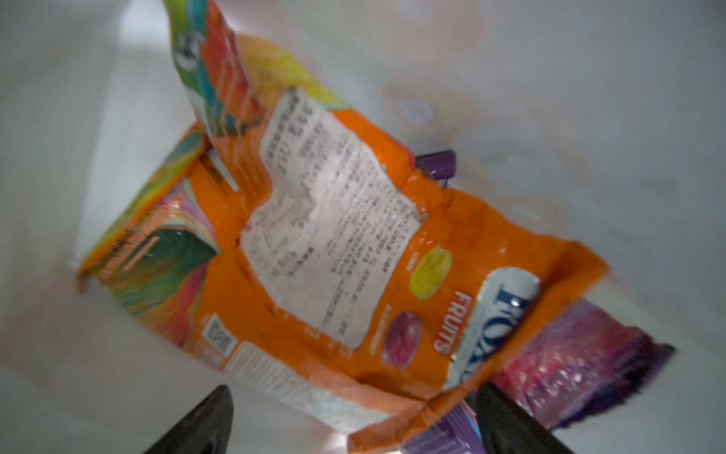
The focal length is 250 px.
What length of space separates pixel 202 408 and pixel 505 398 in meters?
0.10

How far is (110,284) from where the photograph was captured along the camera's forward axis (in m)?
0.11

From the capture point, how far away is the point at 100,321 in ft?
0.34

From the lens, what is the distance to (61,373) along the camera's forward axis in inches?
3.67

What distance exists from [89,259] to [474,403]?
6.42 inches

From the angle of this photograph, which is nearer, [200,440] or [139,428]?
[200,440]

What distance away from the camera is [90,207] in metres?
0.11

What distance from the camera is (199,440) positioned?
71mm

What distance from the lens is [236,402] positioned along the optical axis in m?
0.12

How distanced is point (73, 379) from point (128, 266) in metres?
0.04

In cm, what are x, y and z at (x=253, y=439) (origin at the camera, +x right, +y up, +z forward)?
(-4.7, -8.4, 11.7)

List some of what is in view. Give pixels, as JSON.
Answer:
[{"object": "purple packet", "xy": [580, 362]}]

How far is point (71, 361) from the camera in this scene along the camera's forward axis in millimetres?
95

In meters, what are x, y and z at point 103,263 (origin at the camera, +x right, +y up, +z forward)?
(-0.105, -0.007, 0.106)

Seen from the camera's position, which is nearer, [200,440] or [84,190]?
[200,440]

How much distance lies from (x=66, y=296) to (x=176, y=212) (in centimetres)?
5.0

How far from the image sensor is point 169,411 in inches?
3.92
